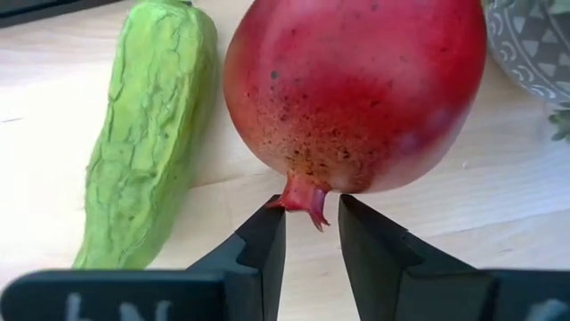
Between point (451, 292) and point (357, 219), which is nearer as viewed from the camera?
point (451, 292)

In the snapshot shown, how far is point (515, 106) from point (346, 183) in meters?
0.108

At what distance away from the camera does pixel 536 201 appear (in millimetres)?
137

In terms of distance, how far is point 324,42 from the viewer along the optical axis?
7.4 cm

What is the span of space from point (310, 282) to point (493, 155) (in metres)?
0.109

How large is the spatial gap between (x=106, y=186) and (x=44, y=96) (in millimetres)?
76

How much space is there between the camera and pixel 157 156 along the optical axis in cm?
11.4

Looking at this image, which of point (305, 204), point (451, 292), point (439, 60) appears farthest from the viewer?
point (305, 204)

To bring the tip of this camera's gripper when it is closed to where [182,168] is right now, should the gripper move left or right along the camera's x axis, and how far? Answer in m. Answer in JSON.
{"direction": "left", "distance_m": 0.054}

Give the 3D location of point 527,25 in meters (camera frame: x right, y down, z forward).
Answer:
(0.088, -0.048, 0.102)

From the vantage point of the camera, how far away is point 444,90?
75mm

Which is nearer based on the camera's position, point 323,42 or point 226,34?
point 323,42

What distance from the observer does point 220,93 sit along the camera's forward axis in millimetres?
142

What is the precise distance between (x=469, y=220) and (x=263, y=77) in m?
0.124

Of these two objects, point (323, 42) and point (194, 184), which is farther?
point (194, 184)

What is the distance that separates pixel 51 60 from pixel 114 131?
7.3 centimetres

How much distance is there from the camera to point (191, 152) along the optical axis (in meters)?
0.126

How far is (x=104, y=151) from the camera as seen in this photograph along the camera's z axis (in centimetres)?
11.2

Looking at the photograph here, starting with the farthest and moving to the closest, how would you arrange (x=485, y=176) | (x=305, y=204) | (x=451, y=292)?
1. (x=485, y=176)
2. (x=305, y=204)
3. (x=451, y=292)

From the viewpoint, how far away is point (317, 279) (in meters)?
0.141

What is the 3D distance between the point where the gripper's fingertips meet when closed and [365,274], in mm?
36

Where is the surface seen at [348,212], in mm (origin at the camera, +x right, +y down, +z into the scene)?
(20, 17, 89)

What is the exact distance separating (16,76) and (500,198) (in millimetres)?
250

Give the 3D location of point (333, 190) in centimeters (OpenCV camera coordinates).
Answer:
(1.7, 1.1, 9.7)

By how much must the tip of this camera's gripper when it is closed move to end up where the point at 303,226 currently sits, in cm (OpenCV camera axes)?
(-0.1, 1.5, 3.2)

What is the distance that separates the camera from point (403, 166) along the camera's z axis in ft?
0.285

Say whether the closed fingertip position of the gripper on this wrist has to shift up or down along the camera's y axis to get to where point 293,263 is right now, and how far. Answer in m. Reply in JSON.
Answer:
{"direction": "down", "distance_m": 0.033}
